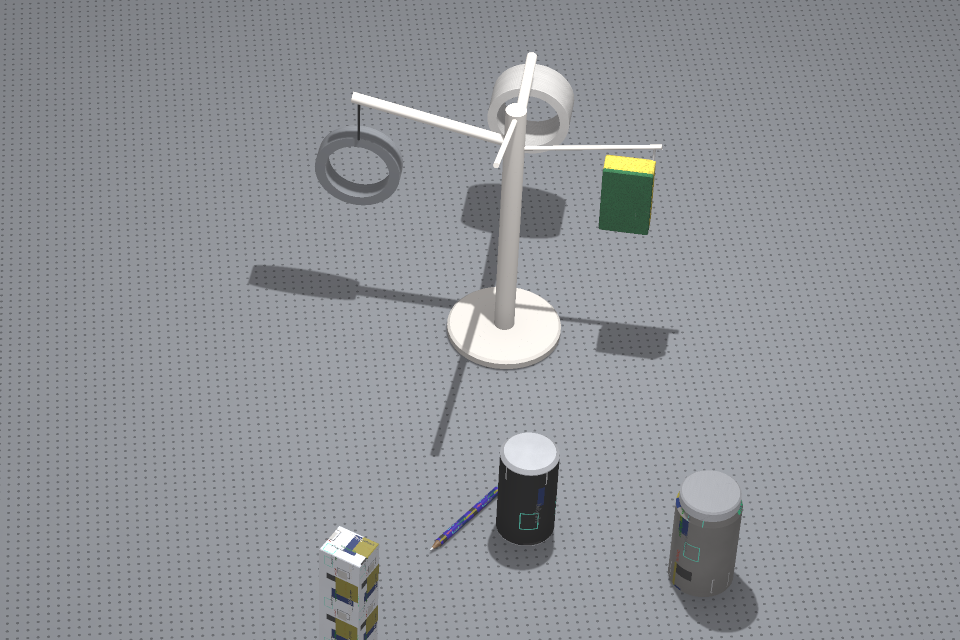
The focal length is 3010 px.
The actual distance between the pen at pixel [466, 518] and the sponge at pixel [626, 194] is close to 0.41 m.
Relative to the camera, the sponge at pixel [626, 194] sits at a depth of 3.42 m.
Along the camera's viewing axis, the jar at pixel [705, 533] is 3.25 m out.
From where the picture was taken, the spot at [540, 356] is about 3.59 m away.
